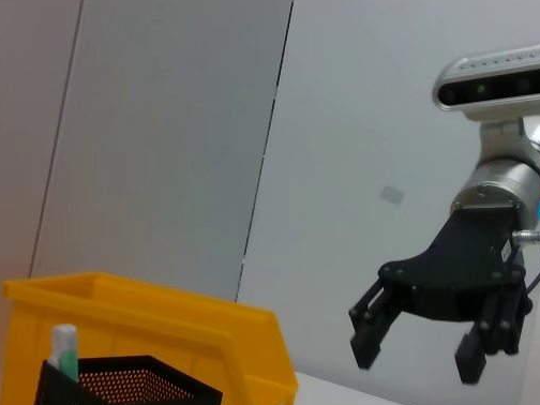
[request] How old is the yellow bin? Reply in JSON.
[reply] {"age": null, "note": "can't tell from the photo"}
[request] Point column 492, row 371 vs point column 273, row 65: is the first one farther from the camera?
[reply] No.
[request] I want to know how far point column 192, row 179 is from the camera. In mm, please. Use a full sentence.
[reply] Point column 192, row 179 sits 790 millimetres from the camera.
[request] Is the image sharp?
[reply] It's somewhat soft and low in resolution, but the main objects are clear.
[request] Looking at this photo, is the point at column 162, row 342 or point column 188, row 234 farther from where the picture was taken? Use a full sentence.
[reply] Out of the point at column 162, row 342 and point column 188, row 234, the one further from the camera is point column 188, row 234.
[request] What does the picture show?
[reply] A robot arm with a black gripper hangs near a yellow bin and a black mesh container, in front of pale grey panels.
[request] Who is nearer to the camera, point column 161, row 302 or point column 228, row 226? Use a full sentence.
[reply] Looking at point column 161, row 302 and point column 228, row 226, the camera sits closer to point column 161, row 302.
